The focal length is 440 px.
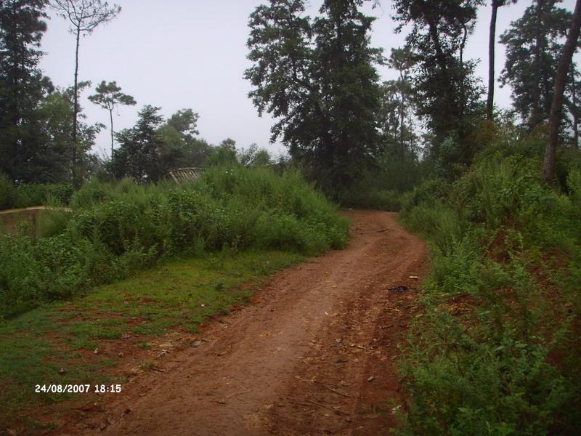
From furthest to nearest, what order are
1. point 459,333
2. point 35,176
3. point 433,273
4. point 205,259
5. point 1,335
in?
point 35,176
point 205,259
point 433,273
point 1,335
point 459,333

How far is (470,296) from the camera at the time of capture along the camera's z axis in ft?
20.9

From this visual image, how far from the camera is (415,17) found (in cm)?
2294

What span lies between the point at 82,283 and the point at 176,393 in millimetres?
4188

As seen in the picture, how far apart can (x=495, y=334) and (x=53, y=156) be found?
1292 inches

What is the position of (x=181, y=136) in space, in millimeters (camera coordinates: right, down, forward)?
(-14419, -10851, 59031)

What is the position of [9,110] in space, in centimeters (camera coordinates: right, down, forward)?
(-1845, -702, 2914)

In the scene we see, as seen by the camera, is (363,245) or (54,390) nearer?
(54,390)

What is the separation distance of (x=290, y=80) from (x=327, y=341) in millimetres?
27021

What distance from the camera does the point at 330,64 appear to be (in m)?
30.7

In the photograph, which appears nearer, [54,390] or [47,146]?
[54,390]

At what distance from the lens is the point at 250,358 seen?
17.4 ft

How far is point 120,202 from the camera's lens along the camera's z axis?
1050cm

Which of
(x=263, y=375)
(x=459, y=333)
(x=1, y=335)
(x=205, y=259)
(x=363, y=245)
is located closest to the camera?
(x=459, y=333)

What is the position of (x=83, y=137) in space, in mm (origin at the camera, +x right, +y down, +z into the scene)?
(-20000, -7741, 42875)

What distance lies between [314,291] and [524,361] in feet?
17.3

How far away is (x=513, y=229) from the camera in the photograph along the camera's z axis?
7844 mm

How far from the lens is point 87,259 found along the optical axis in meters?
8.36

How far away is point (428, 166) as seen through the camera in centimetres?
4503

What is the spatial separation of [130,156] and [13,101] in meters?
8.11

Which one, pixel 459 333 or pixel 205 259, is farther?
pixel 205 259

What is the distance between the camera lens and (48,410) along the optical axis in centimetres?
402

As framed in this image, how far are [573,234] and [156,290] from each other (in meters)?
6.79
